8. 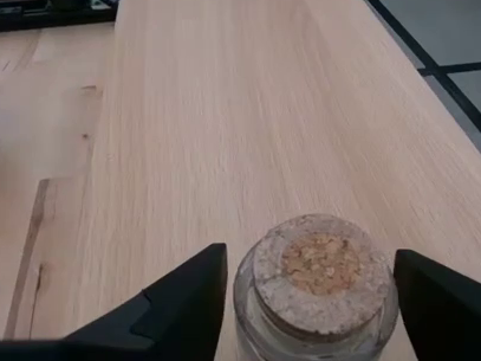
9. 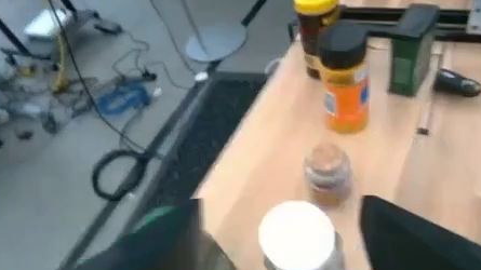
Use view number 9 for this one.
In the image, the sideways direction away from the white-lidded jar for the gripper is left.
